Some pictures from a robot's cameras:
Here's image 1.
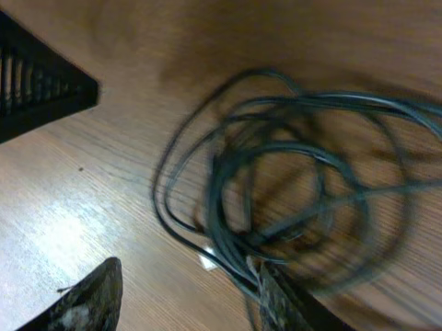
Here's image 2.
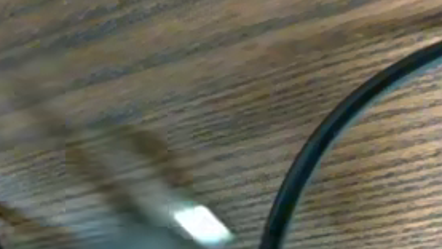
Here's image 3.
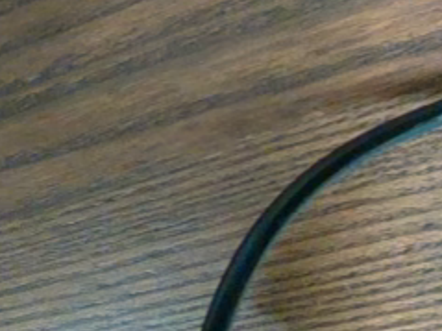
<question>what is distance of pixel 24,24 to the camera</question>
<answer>11.1 cm</answer>
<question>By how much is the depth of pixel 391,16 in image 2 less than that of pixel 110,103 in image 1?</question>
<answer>13.6 cm</answer>
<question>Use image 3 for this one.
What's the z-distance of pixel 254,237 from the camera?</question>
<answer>10.2 cm</answer>
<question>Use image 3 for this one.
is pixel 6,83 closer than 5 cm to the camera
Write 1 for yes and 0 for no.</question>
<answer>0</answer>
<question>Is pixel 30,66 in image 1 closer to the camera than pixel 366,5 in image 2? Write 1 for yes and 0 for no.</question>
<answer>0</answer>
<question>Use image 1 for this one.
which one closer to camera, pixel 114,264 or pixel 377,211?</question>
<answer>pixel 114,264</answer>
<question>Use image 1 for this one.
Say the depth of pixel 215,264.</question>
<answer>18.8 cm</answer>
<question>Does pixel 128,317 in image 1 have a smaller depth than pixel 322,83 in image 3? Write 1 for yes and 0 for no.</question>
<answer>0</answer>
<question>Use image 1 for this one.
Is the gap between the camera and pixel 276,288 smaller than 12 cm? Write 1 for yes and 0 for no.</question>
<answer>1</answer>
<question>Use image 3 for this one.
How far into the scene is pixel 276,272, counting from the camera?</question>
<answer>10.4 cm</answer>
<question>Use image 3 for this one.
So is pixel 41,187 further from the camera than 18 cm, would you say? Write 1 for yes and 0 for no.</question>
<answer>0</answer>
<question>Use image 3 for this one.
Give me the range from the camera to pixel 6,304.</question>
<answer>12.4 cm</answer>
